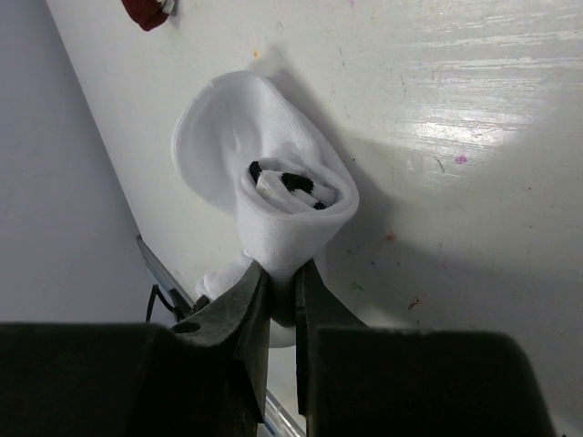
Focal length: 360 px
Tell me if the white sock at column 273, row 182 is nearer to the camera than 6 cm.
no

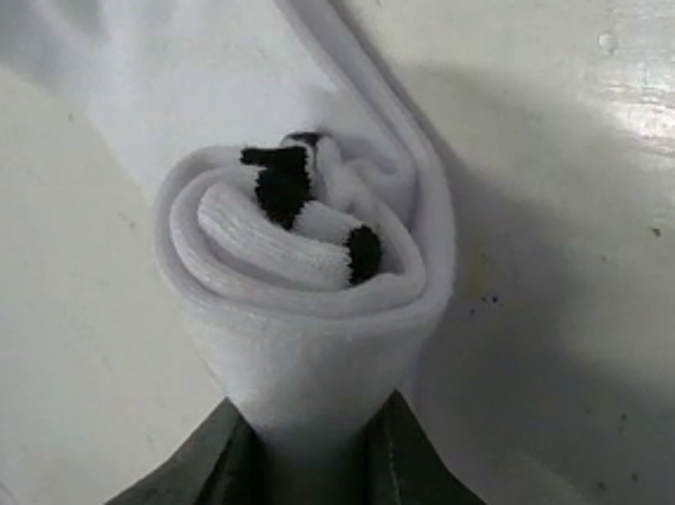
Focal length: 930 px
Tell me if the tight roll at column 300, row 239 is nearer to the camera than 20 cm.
yes

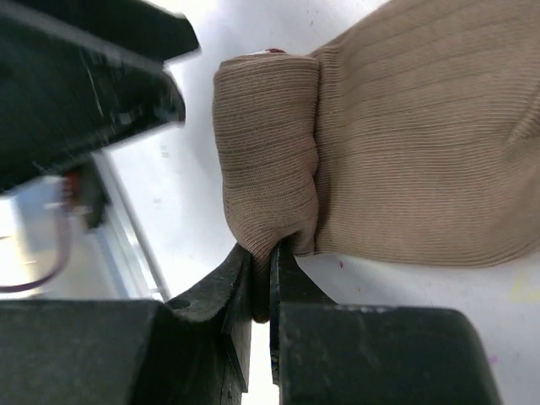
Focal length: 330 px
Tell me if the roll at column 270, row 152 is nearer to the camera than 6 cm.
no

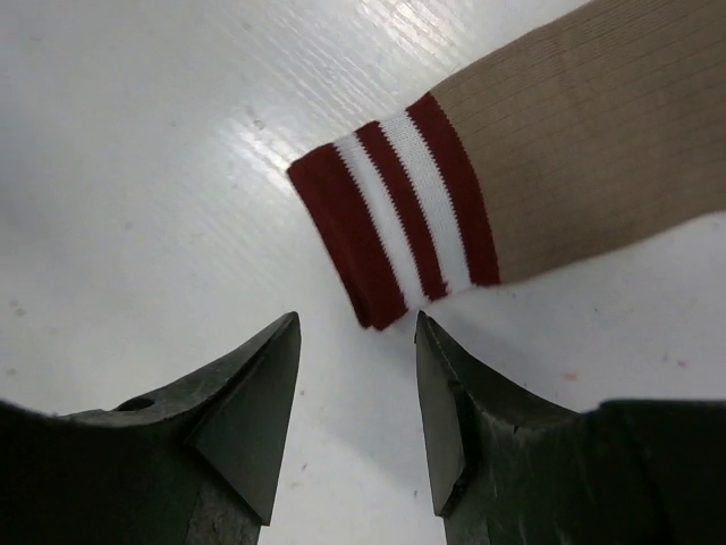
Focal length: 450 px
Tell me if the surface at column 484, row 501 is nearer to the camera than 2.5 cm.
no

